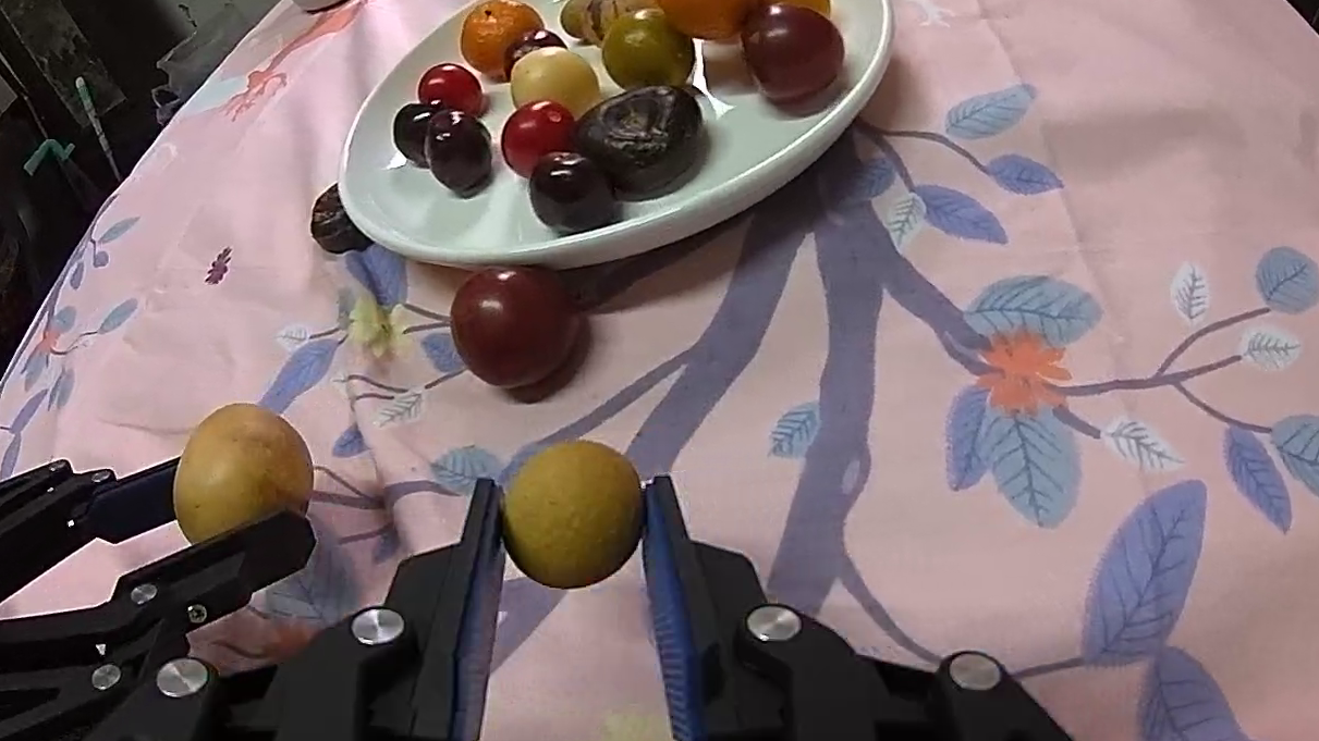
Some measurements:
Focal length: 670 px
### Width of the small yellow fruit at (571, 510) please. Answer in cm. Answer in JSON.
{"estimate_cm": 2.4}

